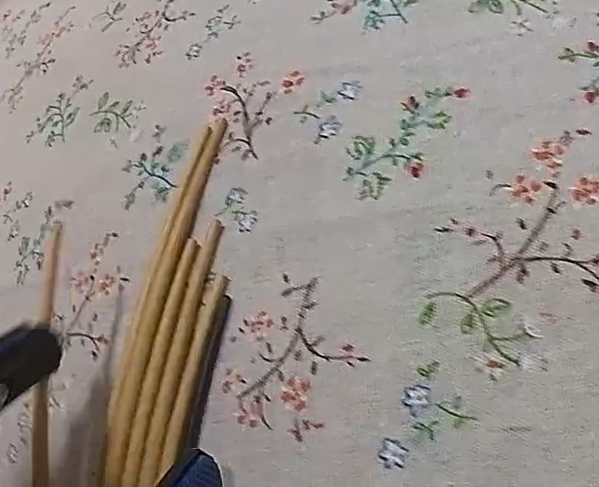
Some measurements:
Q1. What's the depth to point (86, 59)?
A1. 32.4 cm.

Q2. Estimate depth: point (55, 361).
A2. 19.4 cm.

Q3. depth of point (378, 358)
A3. 17.3 cm.

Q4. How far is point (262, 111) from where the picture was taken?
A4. 23.6 cm.

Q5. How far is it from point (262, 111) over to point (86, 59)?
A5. 15.9 cm.

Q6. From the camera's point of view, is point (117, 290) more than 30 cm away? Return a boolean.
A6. False

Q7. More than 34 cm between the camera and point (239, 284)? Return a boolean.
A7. False

